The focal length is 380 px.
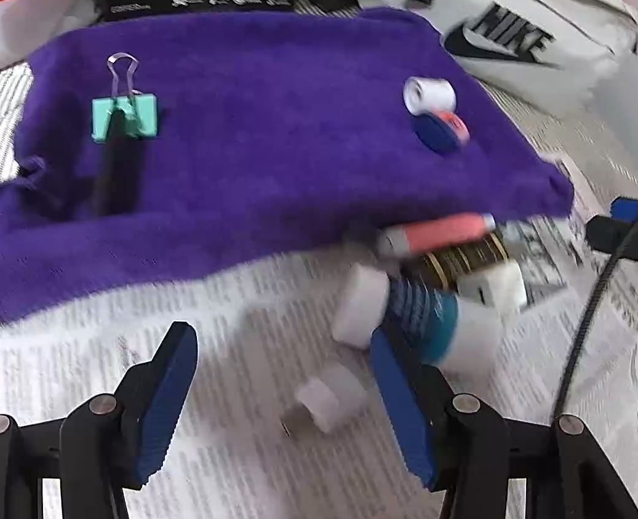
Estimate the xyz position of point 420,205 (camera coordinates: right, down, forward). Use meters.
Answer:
(0.055, -0.028, 0.196)

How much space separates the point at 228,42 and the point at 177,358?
0.27 m

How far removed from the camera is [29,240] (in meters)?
0.13

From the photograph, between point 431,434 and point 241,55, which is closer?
point 431,434

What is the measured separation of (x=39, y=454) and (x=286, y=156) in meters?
0.20

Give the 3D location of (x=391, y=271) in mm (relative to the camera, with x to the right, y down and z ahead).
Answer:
(40, 7, 205)

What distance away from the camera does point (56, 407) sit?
0.13 metres

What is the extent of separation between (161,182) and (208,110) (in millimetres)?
70

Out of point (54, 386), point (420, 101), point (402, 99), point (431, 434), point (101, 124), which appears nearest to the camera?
point (431, 434)

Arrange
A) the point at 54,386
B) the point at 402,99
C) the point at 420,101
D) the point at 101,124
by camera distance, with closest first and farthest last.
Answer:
the point at 54,386
the point at 101,124
the point at 420,101
the point at 402,99

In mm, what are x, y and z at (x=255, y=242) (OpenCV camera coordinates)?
(-30, -8, 174)

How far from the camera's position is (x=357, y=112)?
26.6cm

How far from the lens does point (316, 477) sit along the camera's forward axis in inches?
5.56

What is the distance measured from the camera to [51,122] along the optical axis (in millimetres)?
173

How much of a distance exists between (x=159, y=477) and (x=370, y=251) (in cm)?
15.5

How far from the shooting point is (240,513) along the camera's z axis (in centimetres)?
12.6

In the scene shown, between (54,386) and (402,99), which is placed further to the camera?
(402,99)

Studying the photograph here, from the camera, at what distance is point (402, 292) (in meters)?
0.16

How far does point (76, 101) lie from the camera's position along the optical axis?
0.20 metres

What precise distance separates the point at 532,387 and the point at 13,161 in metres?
0.35

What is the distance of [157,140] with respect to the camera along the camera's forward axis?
21.0 centimetres

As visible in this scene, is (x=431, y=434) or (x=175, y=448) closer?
(x=431, y=434)

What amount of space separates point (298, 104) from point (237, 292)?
5.94 inches
